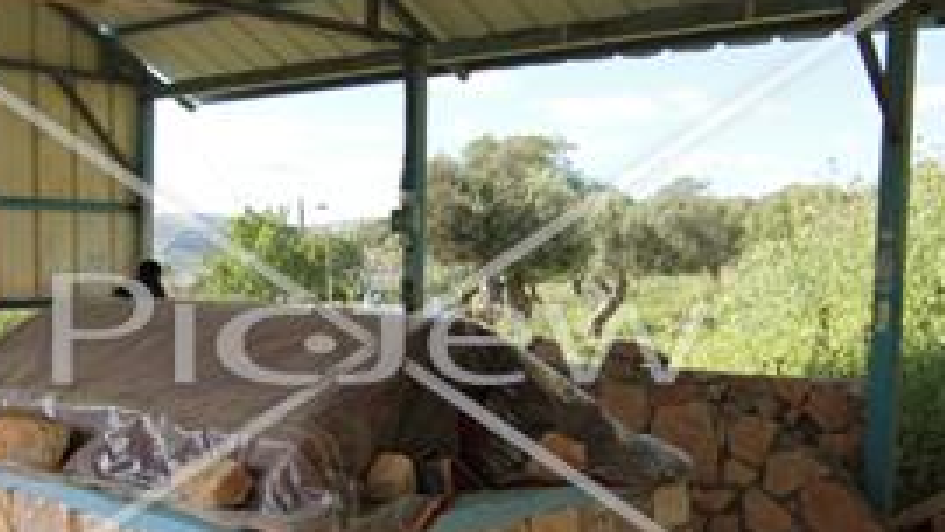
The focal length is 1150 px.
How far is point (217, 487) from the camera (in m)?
3.520
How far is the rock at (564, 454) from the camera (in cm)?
412.9
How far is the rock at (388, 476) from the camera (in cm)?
361.3
